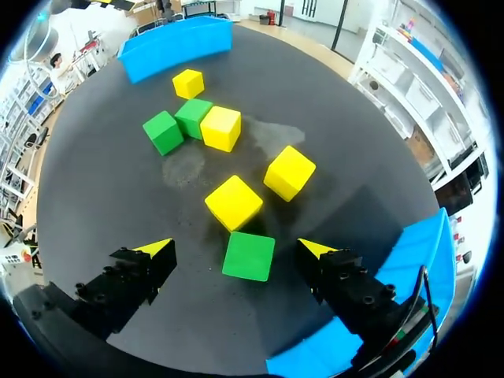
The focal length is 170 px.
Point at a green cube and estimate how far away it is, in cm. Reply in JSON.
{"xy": [248, 256], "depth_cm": 9.6}
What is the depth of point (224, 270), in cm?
9.3
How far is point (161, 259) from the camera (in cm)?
8.4
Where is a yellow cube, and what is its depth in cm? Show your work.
Pixel: (233, 202)
Edges: (218, 187), (250, 219)
Apparent size = √((250 - 218)² + (219 - 187)²) = 45 px
Physical size ≈ 3.1 cm
Depth = focal length · physical size / apparent size = 170 · 3.1 / 45 = 11.7 cm
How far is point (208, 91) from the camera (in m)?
0.204
